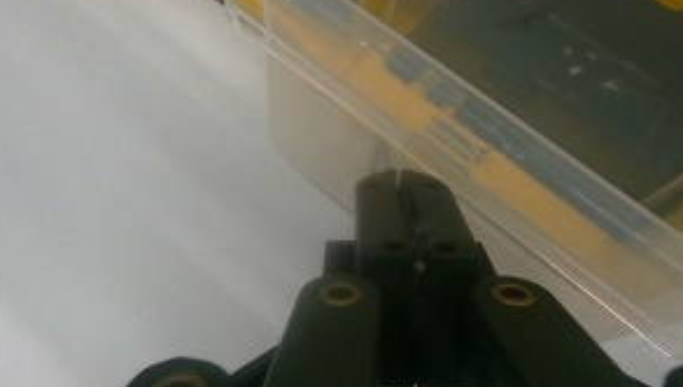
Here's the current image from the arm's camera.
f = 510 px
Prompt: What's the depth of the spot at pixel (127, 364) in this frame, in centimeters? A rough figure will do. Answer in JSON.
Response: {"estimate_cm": 16}

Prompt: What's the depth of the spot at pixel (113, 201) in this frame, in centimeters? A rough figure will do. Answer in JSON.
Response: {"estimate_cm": 18}

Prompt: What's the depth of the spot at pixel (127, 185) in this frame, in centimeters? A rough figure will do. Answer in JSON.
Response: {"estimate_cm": 19}

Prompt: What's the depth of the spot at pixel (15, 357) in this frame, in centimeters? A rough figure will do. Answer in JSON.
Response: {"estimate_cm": 16}

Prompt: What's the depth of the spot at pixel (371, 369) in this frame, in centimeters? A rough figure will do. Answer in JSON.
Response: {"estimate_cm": 6}

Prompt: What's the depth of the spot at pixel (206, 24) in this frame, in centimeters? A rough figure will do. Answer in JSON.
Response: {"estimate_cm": 23}

